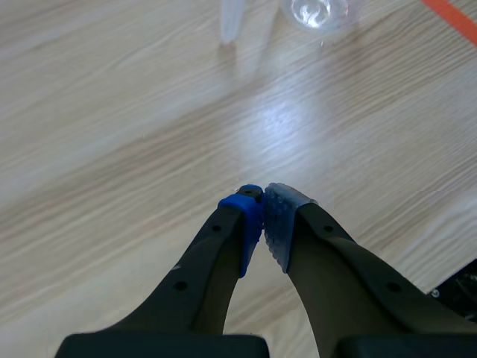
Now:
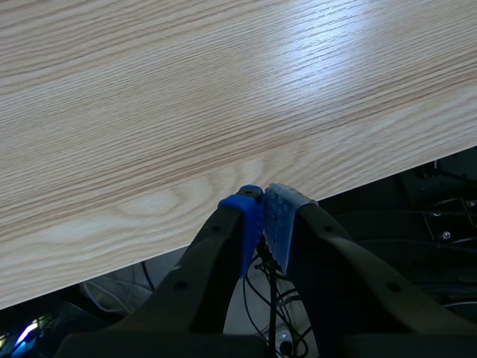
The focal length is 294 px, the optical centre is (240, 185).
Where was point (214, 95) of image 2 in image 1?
hidden
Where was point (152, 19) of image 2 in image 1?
[147, 215]
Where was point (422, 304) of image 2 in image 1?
on the gripper
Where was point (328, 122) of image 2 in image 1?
hidden
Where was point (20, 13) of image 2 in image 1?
[30, 231]
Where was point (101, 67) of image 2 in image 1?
[107, 268]
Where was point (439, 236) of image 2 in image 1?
hidden
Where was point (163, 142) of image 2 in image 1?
hidden
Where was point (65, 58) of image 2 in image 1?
[73, 265]
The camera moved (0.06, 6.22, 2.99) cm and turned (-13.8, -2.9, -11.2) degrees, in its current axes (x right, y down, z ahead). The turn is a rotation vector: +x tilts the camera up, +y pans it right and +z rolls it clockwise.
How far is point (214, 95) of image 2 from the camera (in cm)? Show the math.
Same point in image 1: hidden, so can't triangulate
Estimated depth ≈ 17.5 cm
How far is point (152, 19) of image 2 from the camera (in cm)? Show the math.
Same point in image 1: (147, 215)
Lens distortion: small
Without the rotation = (147, 215) rotated by (13.8, 2.9, 11.2) degrees = (165, 127)
Parallax in y = 127 - 19 = 108 px
Pixels from centre = 127 - 185 = -58 px
Depth = (focal length × move down - pixels from centre × move ahead) / parallax = (294 × 6.22 - (-58) × 2.99) / 108 = (1828.68 - (-173.42)) / 108 = 2002.1 / 108 = 18.5 cm
